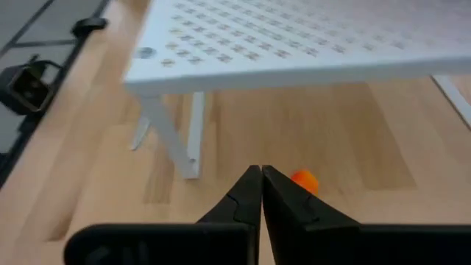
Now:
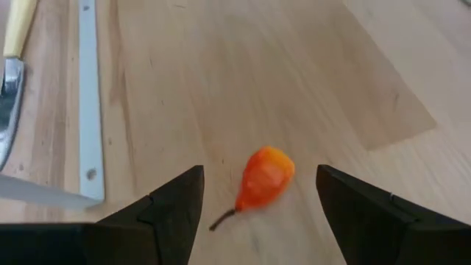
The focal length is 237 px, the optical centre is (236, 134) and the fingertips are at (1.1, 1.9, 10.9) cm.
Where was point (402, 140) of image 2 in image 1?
[390, 189]
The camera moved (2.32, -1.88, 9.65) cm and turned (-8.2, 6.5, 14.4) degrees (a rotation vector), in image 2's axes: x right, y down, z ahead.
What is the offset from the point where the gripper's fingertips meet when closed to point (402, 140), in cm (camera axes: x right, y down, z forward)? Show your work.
Same point in image 1: (390, 189)
Lens distortion: small
Without the rotation = (390, 189) rotated by (8.2, -6.5, -14.4) degrees = (357, 119)
Disparity in x = 357 − 402 = -45 px
Pixels from centre = 357 − 236 = 121 px
Depth = (focal length × move right − pixels from centre × move ahead) / disparity = (237 × 2.32 − 121 × 9.65) / (-45) = (549.84 − 1167.65) / (-45) = -617.81 / (-45) = 13.7 cm
Right of the camera = (x − centre x) × depth / focal length = (402 − 236) × 13.7 / 237 = 9.6 cm
Down from the camera = (y − centre y) × depth / focal length = (140 − 134) × 13.7 / 237 = 0.3 cm
Offset = (right, down, depth) − fingertips = (9.6, 0.3, 13.7) − (1.1, 1.9, 10.9) = (8.5, -1.6, 2.8) cm
Between the fingers? no
